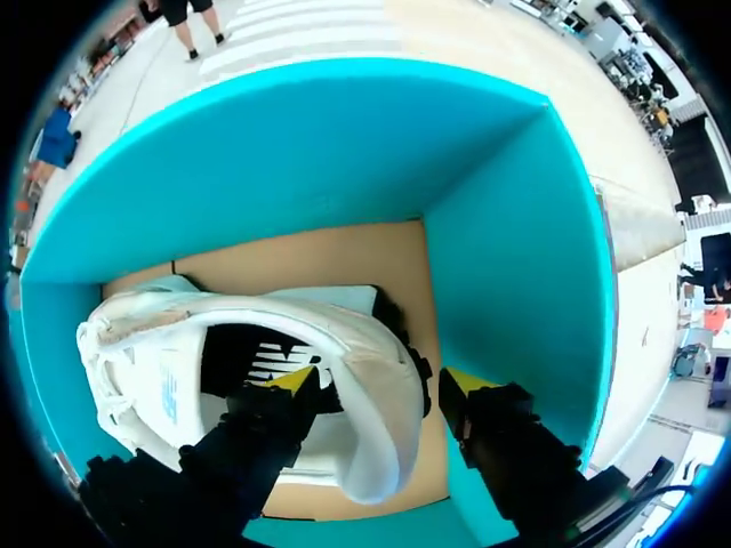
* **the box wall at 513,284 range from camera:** 9 cm.
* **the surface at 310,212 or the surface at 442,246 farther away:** The surface at 442,246.
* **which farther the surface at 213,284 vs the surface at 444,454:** The surface at 444,454.
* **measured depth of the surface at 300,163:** 7 cm.
